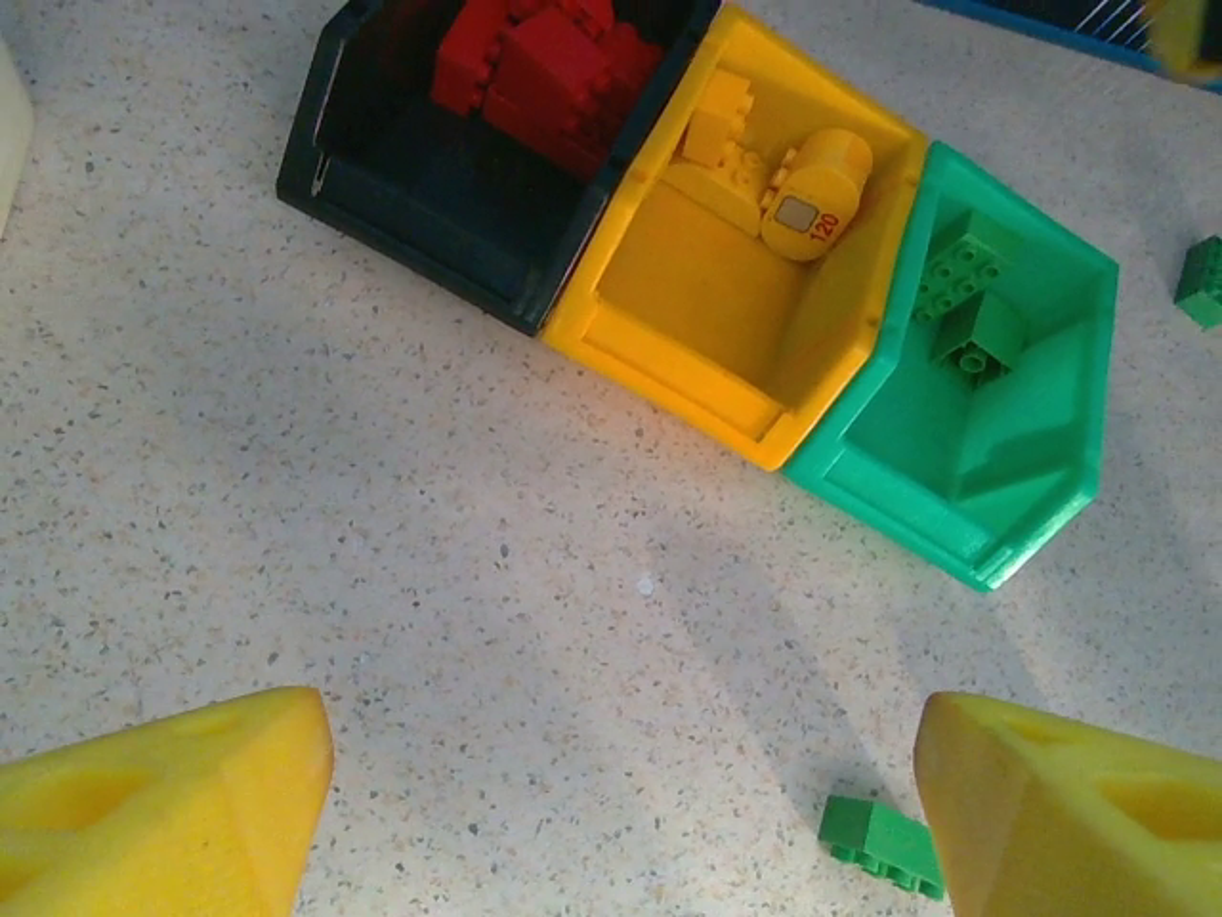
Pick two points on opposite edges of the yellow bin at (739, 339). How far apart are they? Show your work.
Real size: about 12.1 cm
Opposite edges: (630, 169), (882, 314)
Apparent size = sqrt((882 - 630)^2 + (314 - 169)^2) = 291 px
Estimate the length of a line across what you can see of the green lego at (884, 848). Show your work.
Real size: about 2.5 cm
Opposite edges: (874, 873), (900, 814)
Apparent size = sqrt((900 - 874)^2 + (873 - 814)^2) = 64 px
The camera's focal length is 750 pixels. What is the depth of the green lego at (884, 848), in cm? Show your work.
Distance = focal length * real size / apparent size = 750 * 2.5 / 64 = 29.3 cm
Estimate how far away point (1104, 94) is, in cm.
57.7
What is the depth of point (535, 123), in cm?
35.5
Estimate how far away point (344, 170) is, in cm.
29.4
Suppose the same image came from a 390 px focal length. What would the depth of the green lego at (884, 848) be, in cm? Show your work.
Distance = focal length * real size / apparent size = 390 * 2.5 / 64 = 15.2 cm
